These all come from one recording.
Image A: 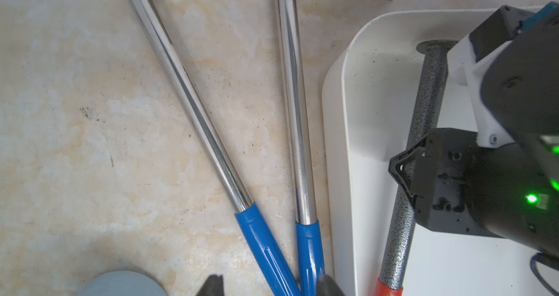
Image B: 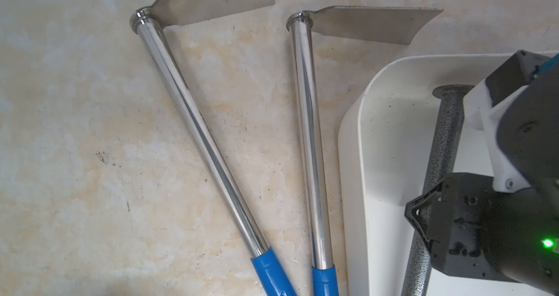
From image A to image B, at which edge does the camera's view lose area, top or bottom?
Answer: Bottom
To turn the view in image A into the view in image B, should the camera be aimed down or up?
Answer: Up
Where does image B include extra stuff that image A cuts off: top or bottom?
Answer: Top
